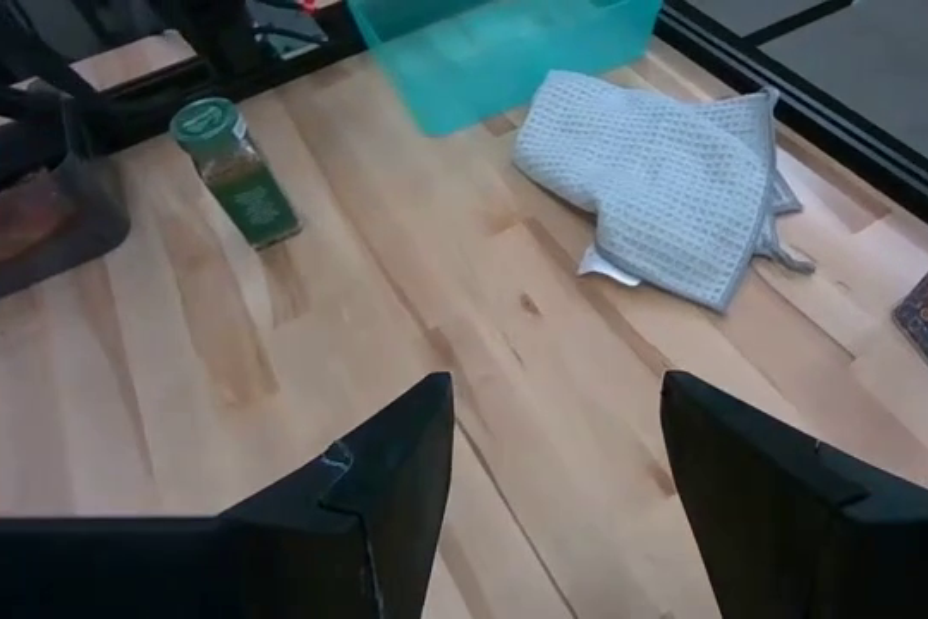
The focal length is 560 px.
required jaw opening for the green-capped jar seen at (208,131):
0.044 m
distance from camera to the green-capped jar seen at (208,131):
0.360 m
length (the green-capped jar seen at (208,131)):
0.111 m
